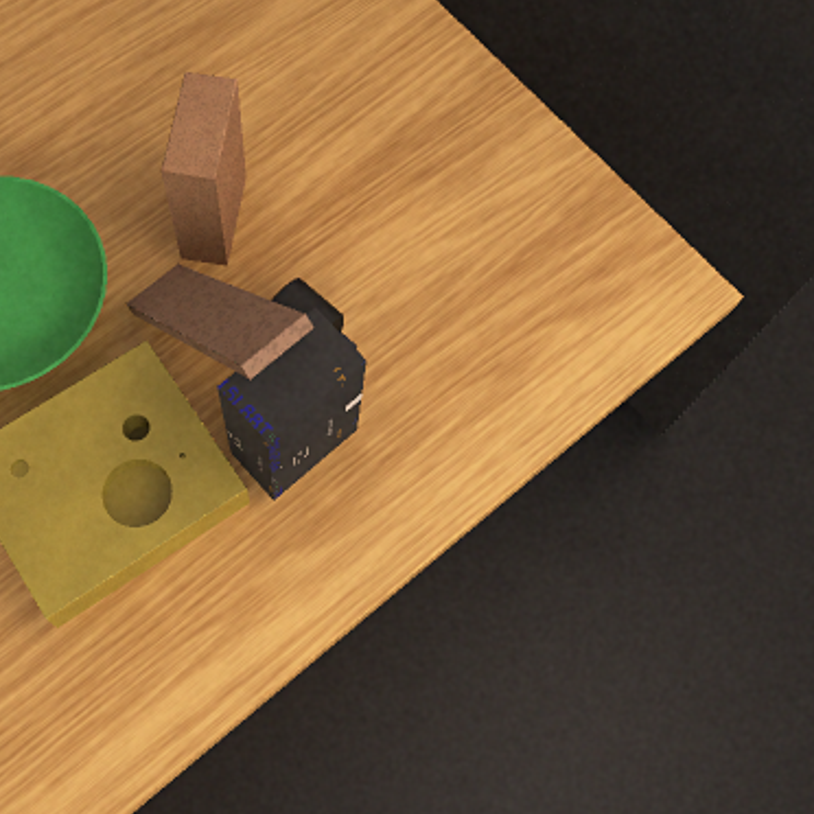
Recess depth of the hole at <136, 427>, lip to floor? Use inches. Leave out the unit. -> 1.1
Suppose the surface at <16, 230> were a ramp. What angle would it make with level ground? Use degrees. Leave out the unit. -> 31
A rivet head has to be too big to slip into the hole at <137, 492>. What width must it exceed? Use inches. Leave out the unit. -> 1.8
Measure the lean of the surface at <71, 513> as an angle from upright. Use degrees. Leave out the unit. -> 90
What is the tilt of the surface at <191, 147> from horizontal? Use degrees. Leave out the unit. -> 0
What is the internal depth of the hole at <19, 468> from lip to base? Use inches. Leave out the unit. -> 0.2
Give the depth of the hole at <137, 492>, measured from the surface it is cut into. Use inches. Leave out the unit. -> 0.6
